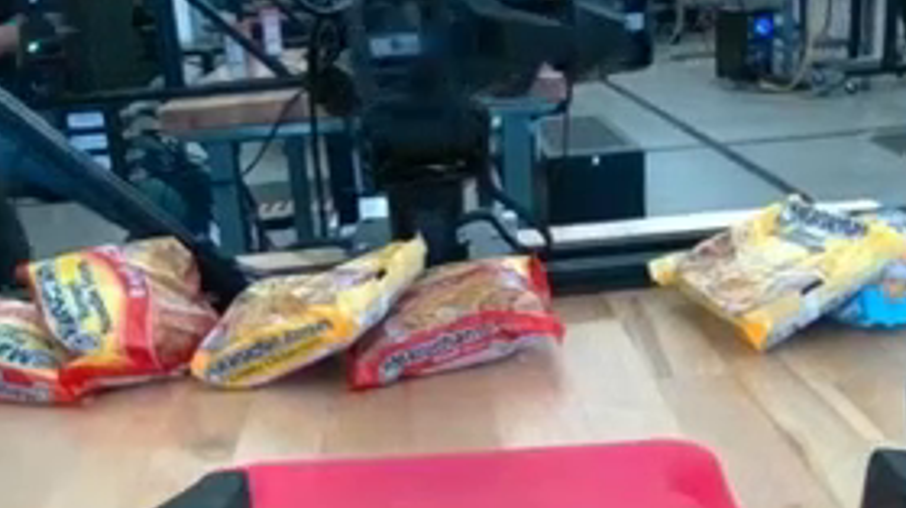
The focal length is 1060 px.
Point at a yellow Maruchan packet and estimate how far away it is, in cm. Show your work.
Pixel: (296, 318)
Edges: (195, 355), (410, 283)
Size in the image = sqrt((410 - 195)**2 + (355 - 283)**2) = 227 px
Real size ~ 13.6 cm
Depth = focal length * real size / size in the image = 1060 * 13.6 / 227 = 63.5 cm
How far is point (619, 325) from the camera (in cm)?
68.7
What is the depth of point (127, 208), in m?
0.75
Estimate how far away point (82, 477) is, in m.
0.55
